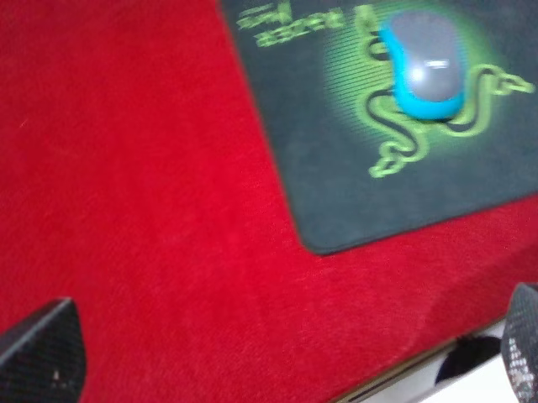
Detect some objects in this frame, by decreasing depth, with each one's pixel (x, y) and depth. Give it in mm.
black mouse pad: [353, 169]; 390 mm
blue and gray mouse: [424, 48]; 382 mm

